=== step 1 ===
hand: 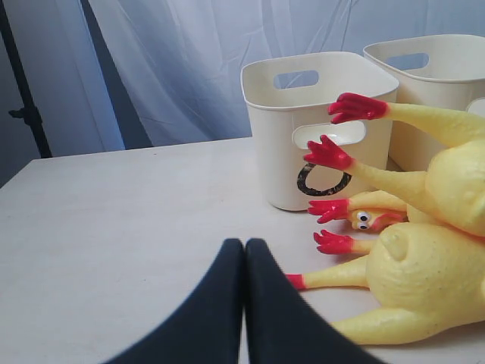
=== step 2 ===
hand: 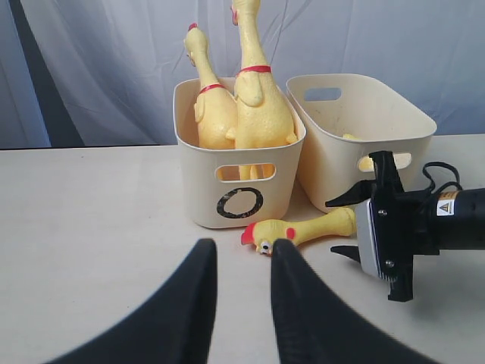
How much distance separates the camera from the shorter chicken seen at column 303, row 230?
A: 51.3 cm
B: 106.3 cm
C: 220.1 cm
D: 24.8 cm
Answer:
A
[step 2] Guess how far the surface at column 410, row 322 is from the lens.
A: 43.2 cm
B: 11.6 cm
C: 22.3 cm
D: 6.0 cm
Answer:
A
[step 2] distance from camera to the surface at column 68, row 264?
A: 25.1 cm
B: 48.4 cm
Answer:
B
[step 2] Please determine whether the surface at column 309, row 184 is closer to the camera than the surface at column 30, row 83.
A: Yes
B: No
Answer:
A
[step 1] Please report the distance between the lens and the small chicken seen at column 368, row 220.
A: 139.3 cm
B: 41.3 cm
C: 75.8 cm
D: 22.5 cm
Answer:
B
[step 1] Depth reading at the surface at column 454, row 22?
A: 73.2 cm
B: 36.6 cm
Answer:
A
